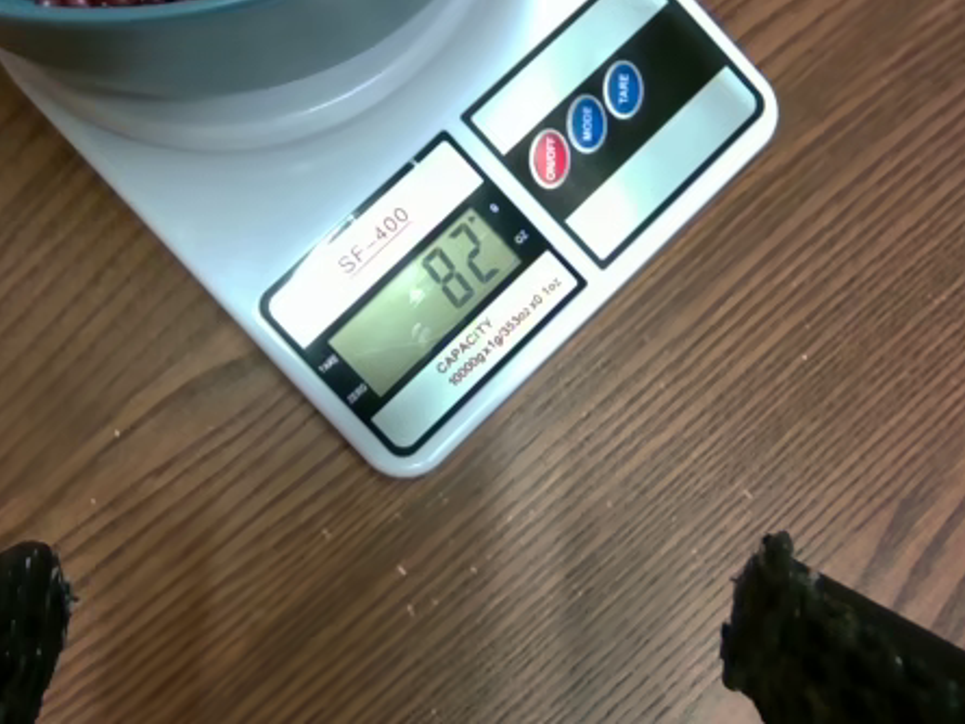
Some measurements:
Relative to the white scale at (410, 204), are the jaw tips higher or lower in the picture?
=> Lower.
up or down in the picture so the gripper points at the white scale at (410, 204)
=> Up.
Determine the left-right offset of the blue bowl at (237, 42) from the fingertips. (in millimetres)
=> Left by 29 mm.
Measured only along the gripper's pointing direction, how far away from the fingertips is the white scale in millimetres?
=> About 108 mm.
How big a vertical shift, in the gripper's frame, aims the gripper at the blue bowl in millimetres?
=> Up by 64 mm.
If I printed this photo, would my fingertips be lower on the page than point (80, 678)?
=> No.
